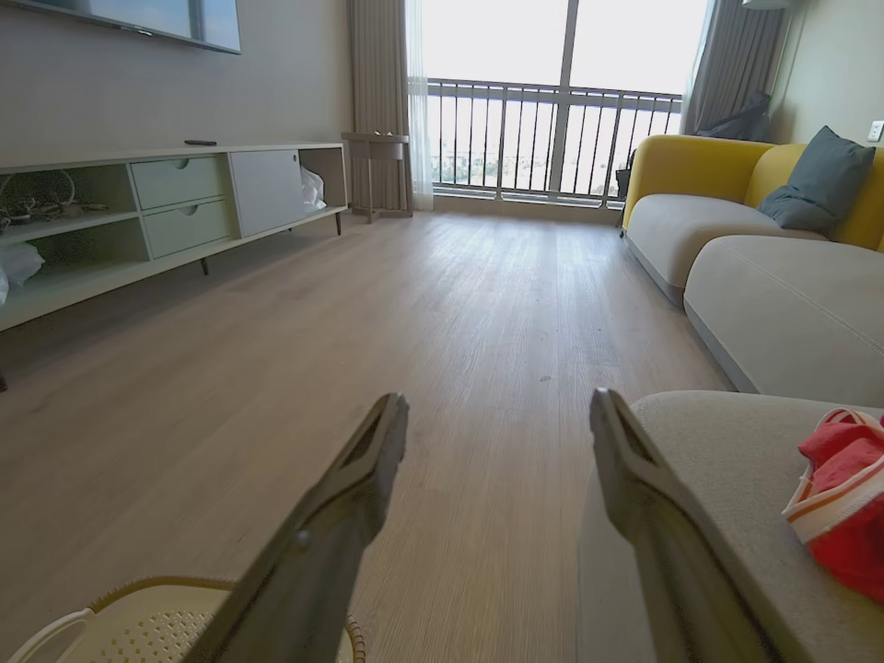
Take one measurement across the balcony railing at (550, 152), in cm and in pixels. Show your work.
Physical span ≈ 82.9 cm
Opposite edges: (547, 199), (555, 86)
Apparent span = √((555 − 547)² + (199 − 86)²) = 113 px
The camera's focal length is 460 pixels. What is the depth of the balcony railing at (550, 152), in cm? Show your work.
Distance = focal length × physical span / apparent span = 460 × 82.9 / 113 = 337.5 cm
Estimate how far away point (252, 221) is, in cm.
176.4
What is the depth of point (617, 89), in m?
3.355
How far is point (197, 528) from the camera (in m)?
0.722
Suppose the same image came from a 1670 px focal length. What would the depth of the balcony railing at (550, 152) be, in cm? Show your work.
Distance = focal length × physical span / apparent span = 1670 × 82.9 / 113 = 1225.2 cm
